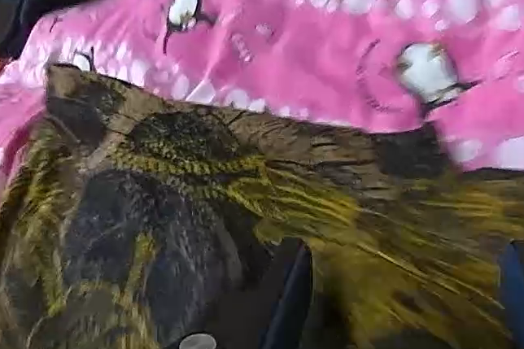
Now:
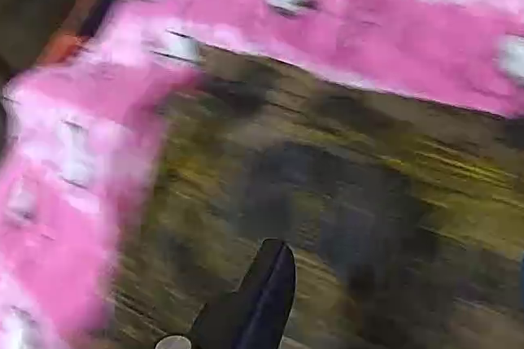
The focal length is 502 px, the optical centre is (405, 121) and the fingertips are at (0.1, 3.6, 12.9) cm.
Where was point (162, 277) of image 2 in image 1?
[10, 321]
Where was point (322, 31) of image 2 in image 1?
[214, 45]
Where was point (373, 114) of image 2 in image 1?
[224, 139]
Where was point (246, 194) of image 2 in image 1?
[87, 228]
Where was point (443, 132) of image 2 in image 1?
[306, 158]
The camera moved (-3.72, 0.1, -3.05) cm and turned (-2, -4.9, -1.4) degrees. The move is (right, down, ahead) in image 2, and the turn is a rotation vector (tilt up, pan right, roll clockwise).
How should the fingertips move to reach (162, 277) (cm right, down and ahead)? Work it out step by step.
In image 1: (10, 321)
Lens distortion: too large to triangulate
Depth: about 19.7 cm
Right of the camera: about -10.8 cm
Down from the camera: about 6.9 cm
Offset = (right, down, depth) - fingertips = (-10.8, 6.9, 19.7) - (0.1, 3.6, 12.9) = (-10.9, 3.3, 6.8) cm
Is that point where the fingertips would close? no
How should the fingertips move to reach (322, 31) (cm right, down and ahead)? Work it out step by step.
In image 1: (214, 45)
Lens distortion: too large to triangulate
Depth: about 34.8 cm
Right of the camera: about -5.8 cm
Down from the camera: about -6.4 cm
Offset = (right, down, depth) - fingertips = (-5.8, -6.4, 34.8) - (0.1, 3.6, 12.9) = (-5.9, -10.0, 21.9) cm
Is that point where the fingertips would close? no
